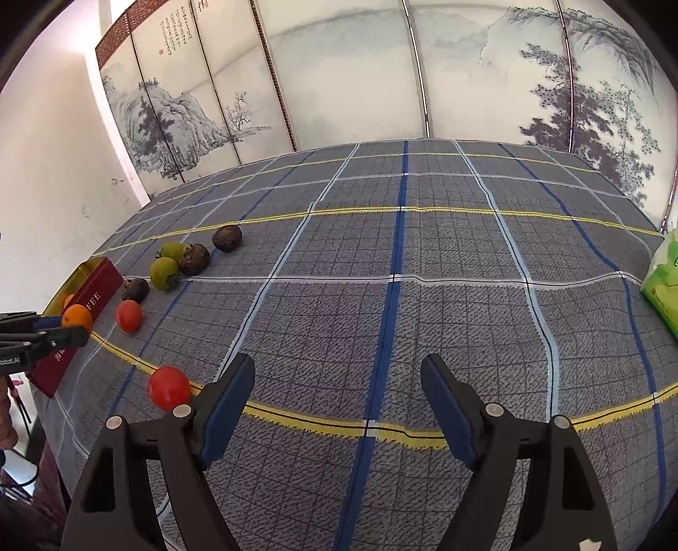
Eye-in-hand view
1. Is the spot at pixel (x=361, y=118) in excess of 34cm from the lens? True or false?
True.
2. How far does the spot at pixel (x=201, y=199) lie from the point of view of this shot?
Around 49.9cm.
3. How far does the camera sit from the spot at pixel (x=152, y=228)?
46.9cm or so.
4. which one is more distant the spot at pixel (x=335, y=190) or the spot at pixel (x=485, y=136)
The spot at pixel (x=485, y=136) is the farther one.
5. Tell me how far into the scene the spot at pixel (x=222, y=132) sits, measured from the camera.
Maybe 106.4cm.
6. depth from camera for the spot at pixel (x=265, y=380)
The spot at pixel (x=265, y=380) sits about 15.6cm away.
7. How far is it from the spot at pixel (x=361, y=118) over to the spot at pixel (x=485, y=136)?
I get 44.4cm.
